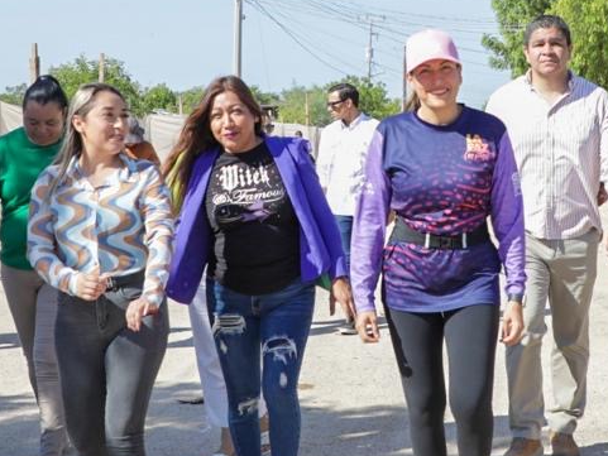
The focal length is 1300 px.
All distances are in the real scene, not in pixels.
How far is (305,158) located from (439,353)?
0.92 meters

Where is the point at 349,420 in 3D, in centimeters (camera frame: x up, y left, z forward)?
(-101, -24, 686)

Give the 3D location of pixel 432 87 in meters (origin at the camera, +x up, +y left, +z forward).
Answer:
(0.49, -0.45, 4.55)

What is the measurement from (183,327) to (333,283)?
18.7 feet

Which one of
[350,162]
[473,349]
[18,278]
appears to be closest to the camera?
[473,349]

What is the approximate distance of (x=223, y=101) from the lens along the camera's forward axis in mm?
4839

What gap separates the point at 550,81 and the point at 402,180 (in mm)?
1526

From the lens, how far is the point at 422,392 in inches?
180

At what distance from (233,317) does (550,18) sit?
2172 mm

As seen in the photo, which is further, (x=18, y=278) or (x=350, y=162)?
(x=350, y=162)

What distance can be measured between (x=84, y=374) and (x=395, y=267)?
1.15m

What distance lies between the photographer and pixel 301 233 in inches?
192

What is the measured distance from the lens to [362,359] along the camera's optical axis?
342 inches

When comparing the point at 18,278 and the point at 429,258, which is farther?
the point at 18,278

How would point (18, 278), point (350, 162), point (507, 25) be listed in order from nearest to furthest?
point (18, 278)
point (350, 162)
point (507, 25)

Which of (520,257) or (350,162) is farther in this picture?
(350,162)

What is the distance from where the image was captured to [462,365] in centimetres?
451

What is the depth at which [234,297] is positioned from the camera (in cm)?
491

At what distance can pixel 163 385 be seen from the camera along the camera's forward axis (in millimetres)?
7845

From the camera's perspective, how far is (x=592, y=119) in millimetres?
5809

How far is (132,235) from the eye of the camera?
4525 mm

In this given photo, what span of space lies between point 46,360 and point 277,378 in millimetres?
1270

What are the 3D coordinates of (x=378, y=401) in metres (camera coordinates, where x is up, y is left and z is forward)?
(-0.98, -0.42, 7.32)
